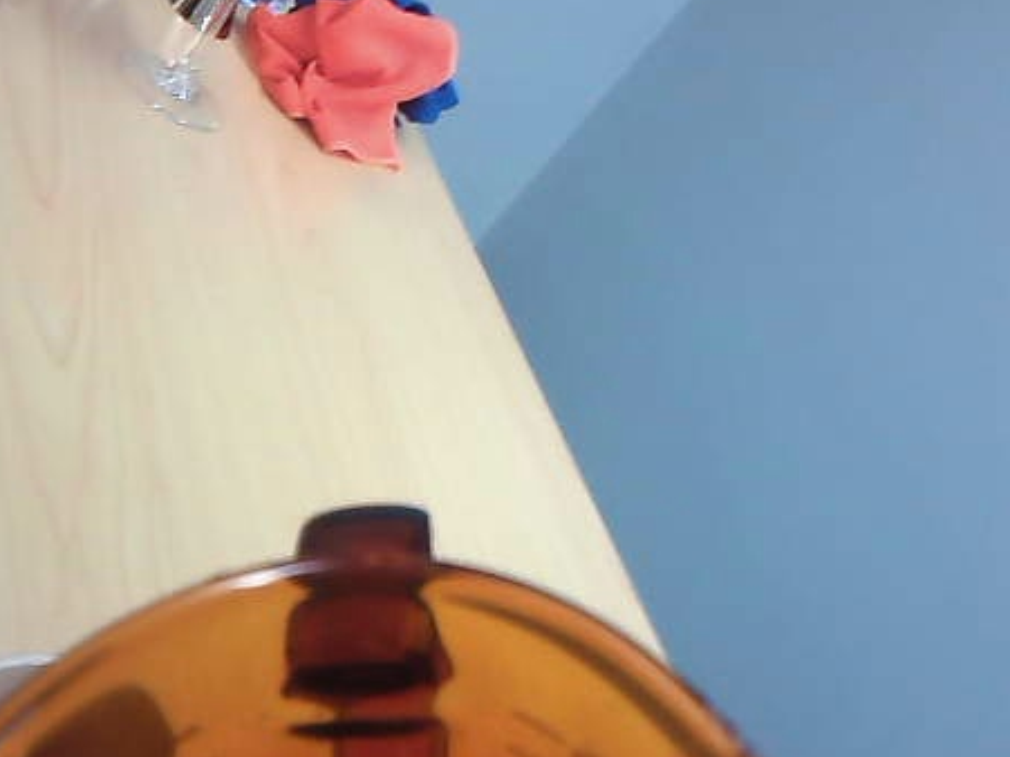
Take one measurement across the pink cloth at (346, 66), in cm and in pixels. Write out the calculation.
True size ≈ 14.5 cm
Opposite edges: (247, 21), (414, 98)
Size in pixels = sqrt((414 - 247)^2 + (98 - 21)^2) = 184 px
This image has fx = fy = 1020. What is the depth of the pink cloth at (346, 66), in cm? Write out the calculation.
Depth = focal length * true size / size in pixels = 1020 * 14.5 / 184 = 80.4 cm
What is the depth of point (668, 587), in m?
1.961
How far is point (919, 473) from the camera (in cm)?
165.9
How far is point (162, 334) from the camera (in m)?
0.530
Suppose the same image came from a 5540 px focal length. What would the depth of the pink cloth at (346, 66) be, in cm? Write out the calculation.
Depth = focal length * true size / size in pixels = 5540 * 14.5 / 184 = 436.6 cm
